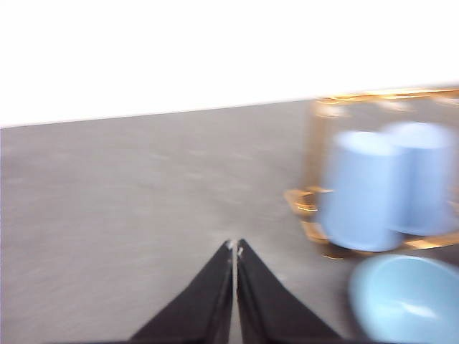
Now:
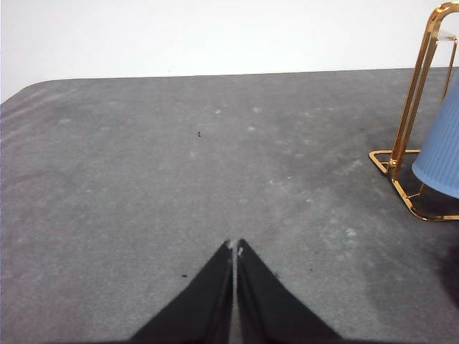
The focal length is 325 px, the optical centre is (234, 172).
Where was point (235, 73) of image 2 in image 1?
[178, 110]
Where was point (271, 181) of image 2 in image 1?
[212, 233]
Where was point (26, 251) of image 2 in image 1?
out of view
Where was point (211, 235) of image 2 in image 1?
[164, 295]
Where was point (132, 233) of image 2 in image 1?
[95, 301]
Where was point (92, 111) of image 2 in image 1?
[41, 167]
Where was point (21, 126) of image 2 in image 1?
out of view
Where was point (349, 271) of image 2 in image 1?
hidden
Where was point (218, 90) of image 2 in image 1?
[162, 132]
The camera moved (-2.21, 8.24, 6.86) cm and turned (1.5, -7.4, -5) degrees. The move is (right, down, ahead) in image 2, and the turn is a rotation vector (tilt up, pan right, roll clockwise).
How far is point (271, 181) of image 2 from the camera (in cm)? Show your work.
Match in image 1: (212, 233)
Lens distortion: small
Corrected for the turn = (212, 233) rotated by (-1.5, 7.4, 5) degrees = (248, 241)
Shift in y = 241 - 181 = 60 px
Pixels from centre = 241 - 172 = 69 px
Depth = (focal length * move down - pixels from centre * move ahead) / shift = (325 * 8.24 - 69 * 6.86) / 60 = (2678 - 473.34) / 60 = 2204.66 / 60 = 36.7 cm
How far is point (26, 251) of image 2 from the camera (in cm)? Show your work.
Match in image 1: out of view, so can't triangulate
Estimated depth ~ 28.4 cm
